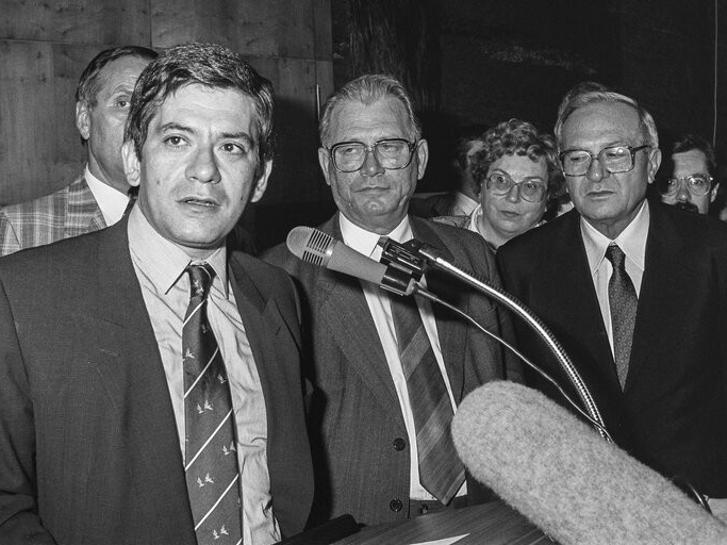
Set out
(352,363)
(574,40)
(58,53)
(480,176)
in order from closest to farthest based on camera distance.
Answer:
(352,363) → (480,176) → (58,53) → (574,40)

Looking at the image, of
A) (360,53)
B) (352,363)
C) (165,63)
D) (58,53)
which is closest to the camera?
(165,63)

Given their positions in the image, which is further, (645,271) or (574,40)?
(574,40)

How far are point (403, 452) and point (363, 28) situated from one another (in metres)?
4.37

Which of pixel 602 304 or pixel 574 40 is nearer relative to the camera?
pixel 602 304

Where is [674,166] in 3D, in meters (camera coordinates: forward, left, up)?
(3.73, -1.48, 0.51)

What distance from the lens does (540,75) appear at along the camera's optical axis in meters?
7.04

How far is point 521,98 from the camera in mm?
6871

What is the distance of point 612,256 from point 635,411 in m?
0.50

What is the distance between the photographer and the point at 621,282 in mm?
2437

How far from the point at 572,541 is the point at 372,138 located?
171 centimetres

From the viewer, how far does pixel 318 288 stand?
224 centimetres

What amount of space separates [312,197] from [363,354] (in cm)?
365

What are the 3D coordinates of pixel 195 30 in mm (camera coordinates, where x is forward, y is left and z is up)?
(5221, 1120, 1613)

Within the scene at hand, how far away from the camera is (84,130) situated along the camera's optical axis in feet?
9.10

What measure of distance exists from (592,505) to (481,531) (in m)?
0.50

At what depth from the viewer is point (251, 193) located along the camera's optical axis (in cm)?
173

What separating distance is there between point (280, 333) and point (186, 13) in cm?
406

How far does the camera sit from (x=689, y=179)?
3.70m

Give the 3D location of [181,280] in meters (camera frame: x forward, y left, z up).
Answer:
(1.60, 0.37, -0.02)

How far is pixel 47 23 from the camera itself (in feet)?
15.5

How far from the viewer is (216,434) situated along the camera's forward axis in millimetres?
1464

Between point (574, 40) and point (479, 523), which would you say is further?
point (574, 40)
